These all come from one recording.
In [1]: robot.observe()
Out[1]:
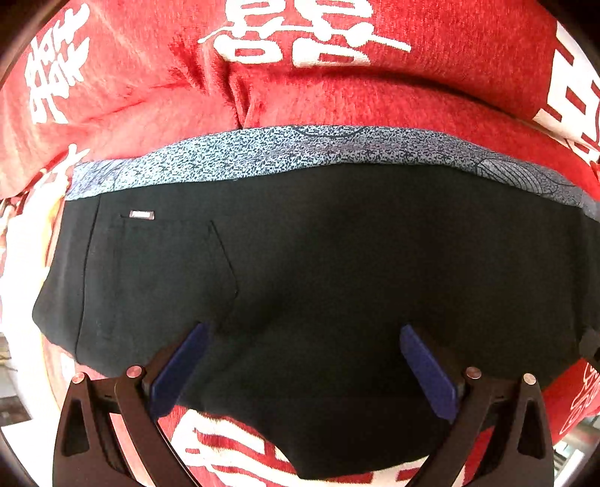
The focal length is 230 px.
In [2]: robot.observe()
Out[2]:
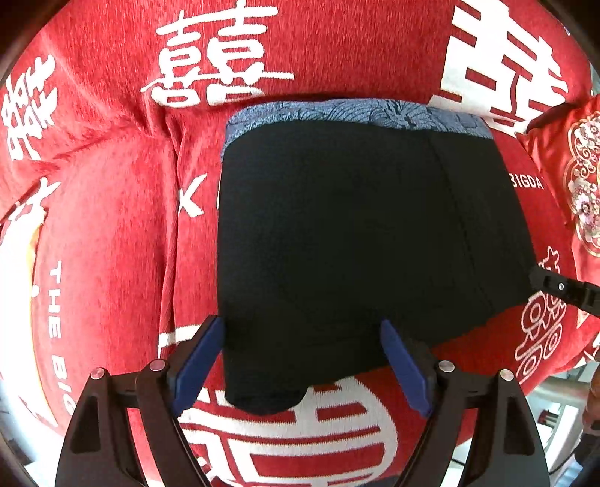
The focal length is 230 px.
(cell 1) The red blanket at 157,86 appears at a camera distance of 146 mm.
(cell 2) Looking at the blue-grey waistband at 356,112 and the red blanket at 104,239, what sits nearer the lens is the blue-grey waistband.
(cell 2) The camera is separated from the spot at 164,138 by 241 mm.
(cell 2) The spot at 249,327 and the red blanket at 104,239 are 229 mm apart.
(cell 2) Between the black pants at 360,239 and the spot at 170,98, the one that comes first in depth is the black pants at 360,239.
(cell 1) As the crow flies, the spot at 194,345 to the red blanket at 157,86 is 230 mm.
